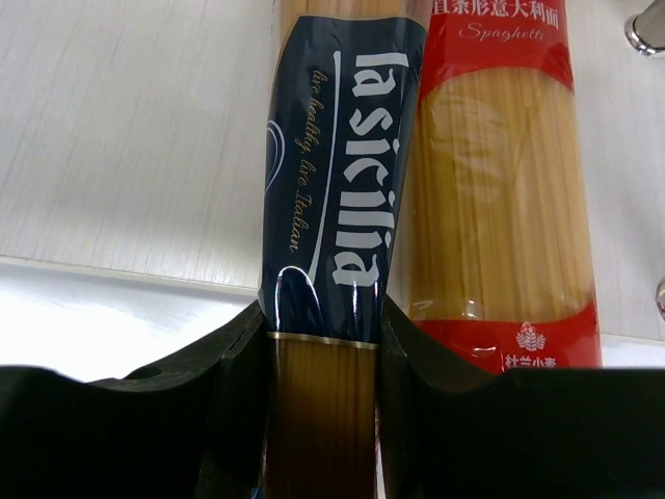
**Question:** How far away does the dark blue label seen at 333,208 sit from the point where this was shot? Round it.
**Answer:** 11 centimeters

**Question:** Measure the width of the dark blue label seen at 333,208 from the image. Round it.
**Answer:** 4 centimeters

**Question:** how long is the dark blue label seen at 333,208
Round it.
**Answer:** 8 centimeters

